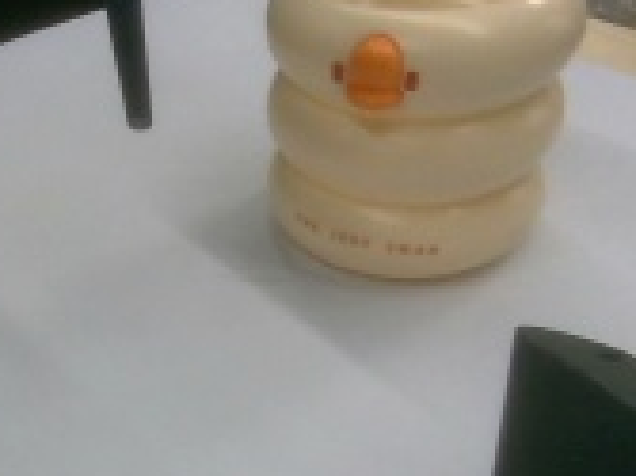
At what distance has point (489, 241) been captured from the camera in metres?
0.308

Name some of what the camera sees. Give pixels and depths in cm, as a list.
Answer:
- holder (424, 97): 26.6 cm

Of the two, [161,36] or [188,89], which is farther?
[161,36]

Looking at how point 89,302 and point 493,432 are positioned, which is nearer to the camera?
point 493,432

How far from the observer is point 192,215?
0.348 metres

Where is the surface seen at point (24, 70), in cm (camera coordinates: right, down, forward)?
(-16.8, -9.7, 46.4)

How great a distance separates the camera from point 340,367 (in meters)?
0.279

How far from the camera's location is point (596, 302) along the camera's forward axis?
0.311 meters

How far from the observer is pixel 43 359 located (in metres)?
0.274

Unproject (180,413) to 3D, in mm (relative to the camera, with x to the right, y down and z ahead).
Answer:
(-43, 56, 258)

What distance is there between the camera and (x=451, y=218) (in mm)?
297

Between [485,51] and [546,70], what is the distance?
2.6 cm

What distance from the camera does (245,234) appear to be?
33.9cm

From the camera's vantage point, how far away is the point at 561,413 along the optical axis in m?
0.096

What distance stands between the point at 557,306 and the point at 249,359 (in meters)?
0.109

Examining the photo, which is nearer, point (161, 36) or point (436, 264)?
point (436, 264)

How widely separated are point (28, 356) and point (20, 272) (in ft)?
0.164

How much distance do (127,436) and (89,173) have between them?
0.162 metres
